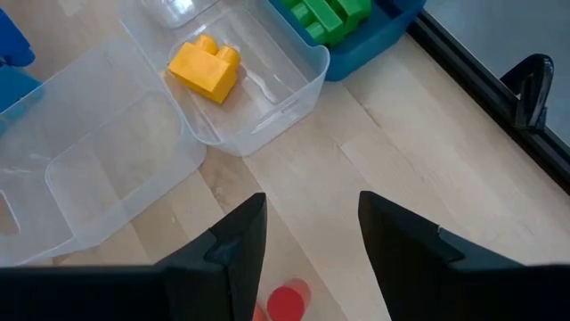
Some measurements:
If this photo were flipped horizontally, would the yellow block at x=205, y=69 appear on the right or left side of the gripper?
a: right
b: left

a: right

Reading the picture upward from its lower edge, which comes last, the red block at x=287, y=301 or the yellow block at x=205, y=69?
a: the yellow block
b: the red block

a: the yellow block

